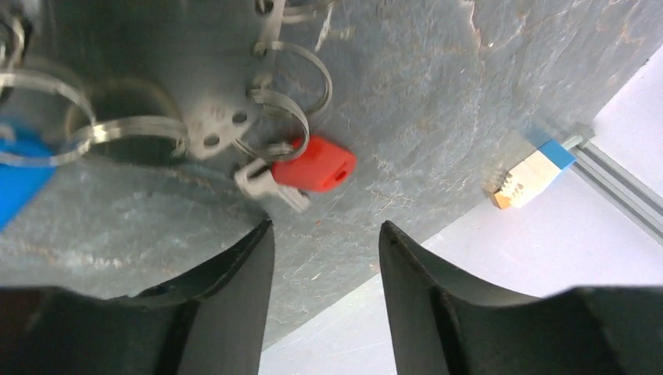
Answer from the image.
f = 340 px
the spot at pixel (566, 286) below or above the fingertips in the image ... below
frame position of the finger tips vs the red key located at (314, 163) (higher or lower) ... lower
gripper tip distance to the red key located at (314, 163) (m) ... 0.039
